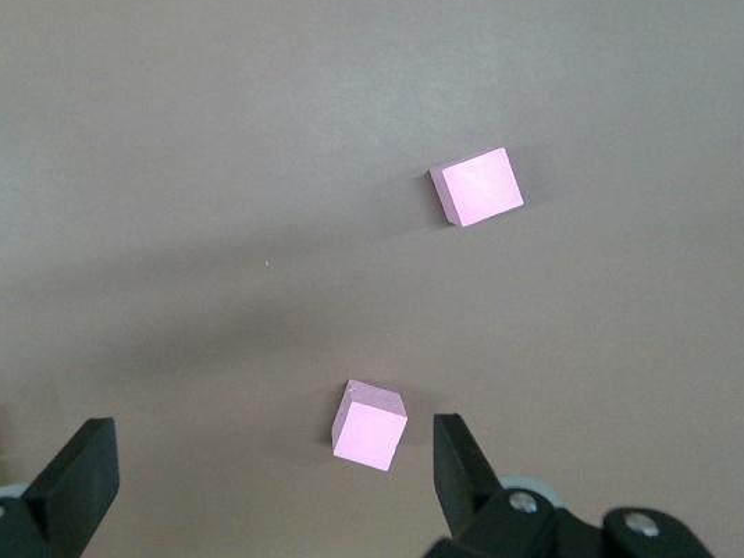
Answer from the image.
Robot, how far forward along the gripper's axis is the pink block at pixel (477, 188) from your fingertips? roughly 35.5 centimeters
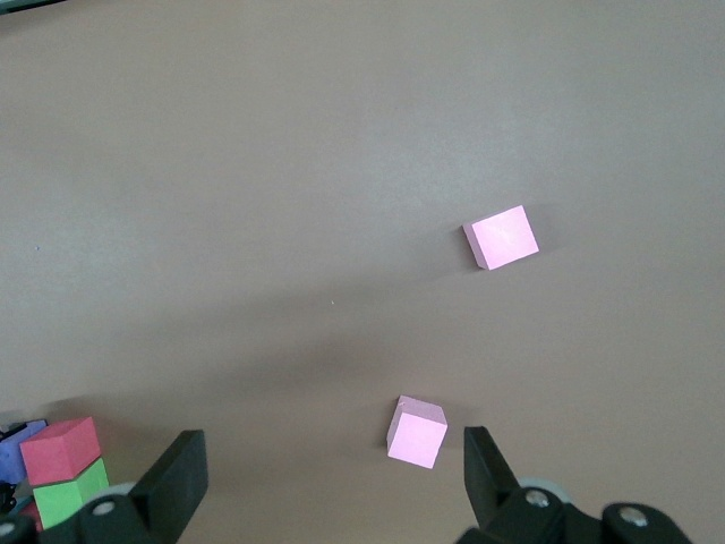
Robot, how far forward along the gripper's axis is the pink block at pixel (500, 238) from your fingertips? roughly 35.9 centimeters
